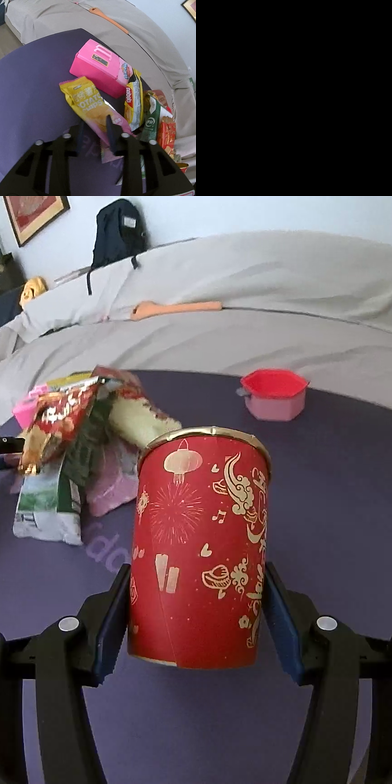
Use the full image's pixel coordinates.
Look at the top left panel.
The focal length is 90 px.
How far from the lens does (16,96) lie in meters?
0.089

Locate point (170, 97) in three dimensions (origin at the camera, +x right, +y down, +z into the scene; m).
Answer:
(0.550, 0.000, 0.542)

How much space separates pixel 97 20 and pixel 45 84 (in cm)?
59.5

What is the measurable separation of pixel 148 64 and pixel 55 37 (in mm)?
532

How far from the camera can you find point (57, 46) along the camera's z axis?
16.2 cm

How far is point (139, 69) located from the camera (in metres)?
0.383

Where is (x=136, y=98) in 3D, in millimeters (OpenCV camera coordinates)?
(61, 1, 138)

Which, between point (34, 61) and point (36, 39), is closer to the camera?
point (34, 61)

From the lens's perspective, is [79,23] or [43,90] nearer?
[43,90]

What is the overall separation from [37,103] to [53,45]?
130 millimetres

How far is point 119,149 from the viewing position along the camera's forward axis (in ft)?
0.215

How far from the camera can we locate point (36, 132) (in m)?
0.088

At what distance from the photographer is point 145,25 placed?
524 mm

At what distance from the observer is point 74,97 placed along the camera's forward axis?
0.126m

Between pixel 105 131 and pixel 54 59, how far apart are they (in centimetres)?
14.8

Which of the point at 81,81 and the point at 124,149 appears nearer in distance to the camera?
the point at 124,149

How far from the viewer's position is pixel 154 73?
1.579ft
